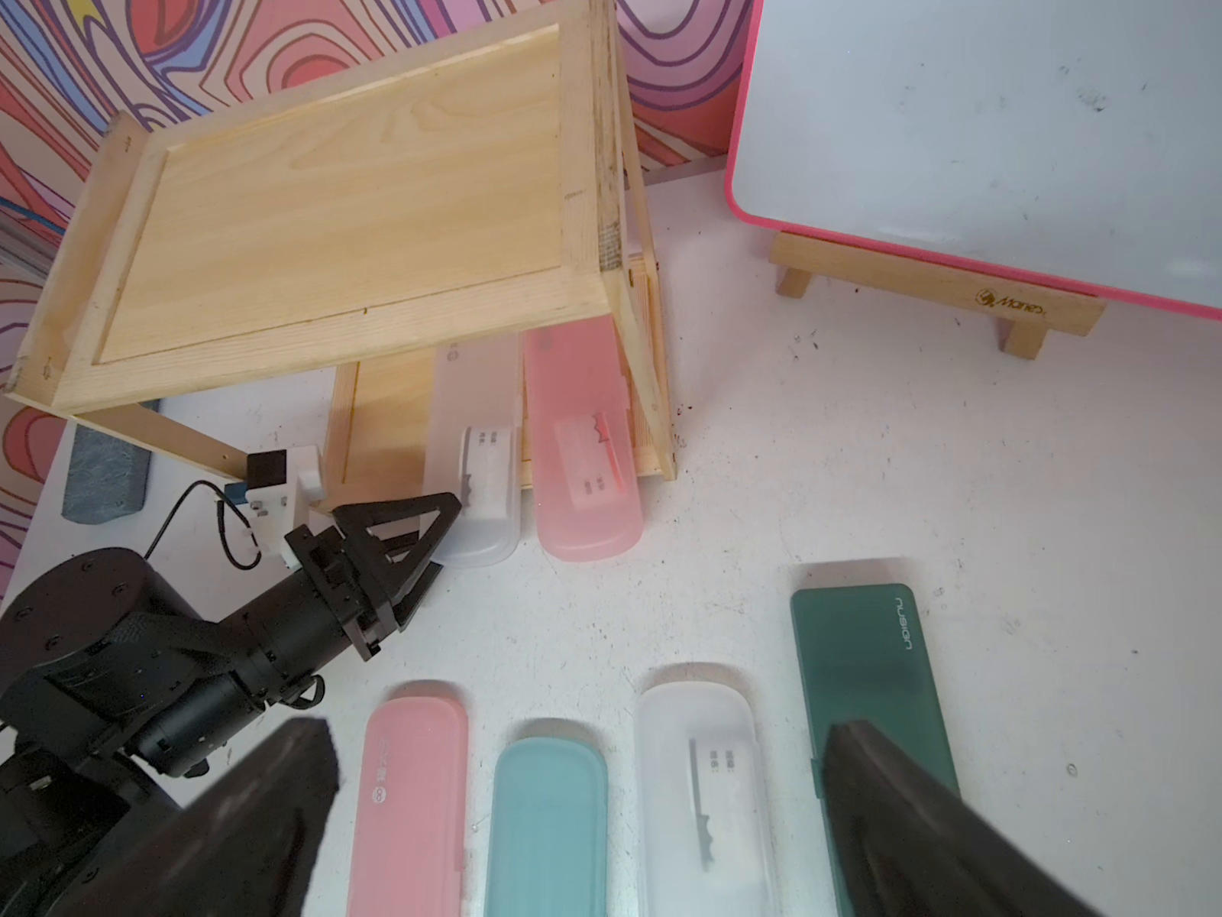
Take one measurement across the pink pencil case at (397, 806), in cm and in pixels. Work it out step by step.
Actual size ≈ 7.8 cm
Edges: (357, 805), (464, 809)
Size in the image = √((464 - 357)² + (809 - 805)²) = 107 px
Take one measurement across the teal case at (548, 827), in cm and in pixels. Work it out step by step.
Actual size ≈ 7.6 cm
Edges: (491, 827), (606, 828)
Size in the image = √((606 - 491)² + (828 - 827)²) = 115 px
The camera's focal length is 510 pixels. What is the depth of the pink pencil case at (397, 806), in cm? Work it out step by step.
Depth = focal length · actual size / size in the image = 510 · 7.8 / 107 = 37.2 cm
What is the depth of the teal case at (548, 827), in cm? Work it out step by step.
Depth = focal length · actual size / size in the image = 510 · 7.6 / 115 = 33.7 cm
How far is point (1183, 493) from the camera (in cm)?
31.1
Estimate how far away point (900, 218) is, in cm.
33.7
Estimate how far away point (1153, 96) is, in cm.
25.7
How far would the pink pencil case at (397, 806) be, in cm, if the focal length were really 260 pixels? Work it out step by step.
Depth = focal length · actual size / size in the image = 260 · 7.8 / 107 = 19.0 cm
